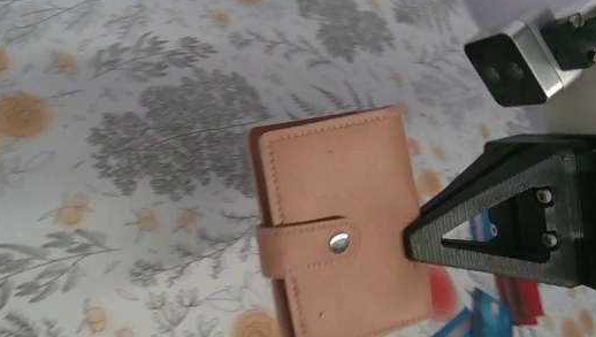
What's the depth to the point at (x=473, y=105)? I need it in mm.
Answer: 606 millimeters
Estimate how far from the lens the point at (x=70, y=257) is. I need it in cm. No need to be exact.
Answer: 27 centimeters
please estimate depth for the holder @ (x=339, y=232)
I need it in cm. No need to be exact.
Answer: 22 centimeters
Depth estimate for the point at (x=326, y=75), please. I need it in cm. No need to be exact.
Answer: 47 centimeters
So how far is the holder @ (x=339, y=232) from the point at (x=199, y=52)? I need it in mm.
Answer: 228 millimeters
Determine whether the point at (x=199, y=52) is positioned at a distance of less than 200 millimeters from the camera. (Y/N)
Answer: N
